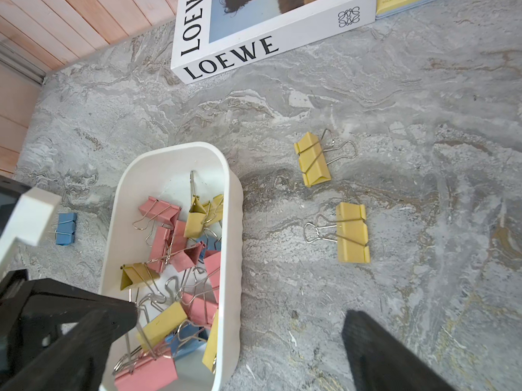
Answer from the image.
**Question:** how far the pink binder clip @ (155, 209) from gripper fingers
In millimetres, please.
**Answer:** 264

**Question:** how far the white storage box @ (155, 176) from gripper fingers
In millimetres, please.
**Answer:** 283

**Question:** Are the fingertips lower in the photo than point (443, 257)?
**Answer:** yes

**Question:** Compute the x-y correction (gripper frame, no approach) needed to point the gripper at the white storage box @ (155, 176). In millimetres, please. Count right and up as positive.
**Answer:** -103, -67

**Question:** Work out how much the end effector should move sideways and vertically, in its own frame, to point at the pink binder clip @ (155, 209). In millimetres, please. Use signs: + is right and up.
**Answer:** -99, -98

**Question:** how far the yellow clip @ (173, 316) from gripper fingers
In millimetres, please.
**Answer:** 214

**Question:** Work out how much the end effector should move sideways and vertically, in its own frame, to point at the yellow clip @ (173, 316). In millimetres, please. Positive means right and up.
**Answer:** -62, -163

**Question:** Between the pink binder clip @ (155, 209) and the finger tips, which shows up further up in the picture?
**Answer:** the pink binder clip @ (155, 209)

